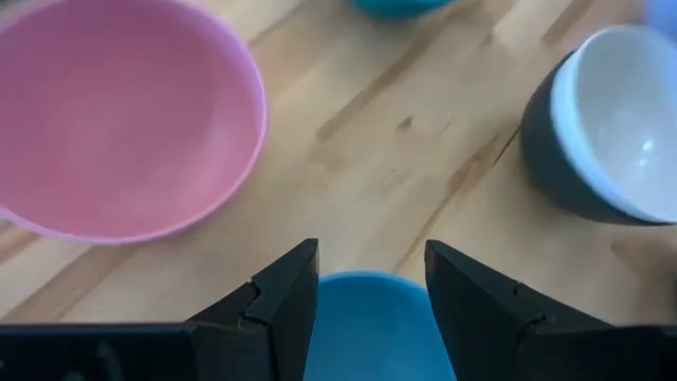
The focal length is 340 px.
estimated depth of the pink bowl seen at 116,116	0.24 m
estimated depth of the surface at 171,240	0.24 m
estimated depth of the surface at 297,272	0.08 m
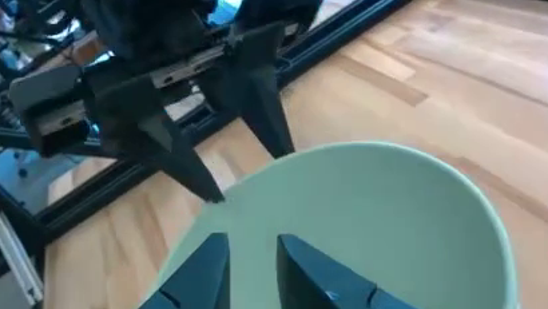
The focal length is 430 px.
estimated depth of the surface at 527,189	0.38 m
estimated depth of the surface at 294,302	0.09 m
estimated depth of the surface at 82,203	0.64 m
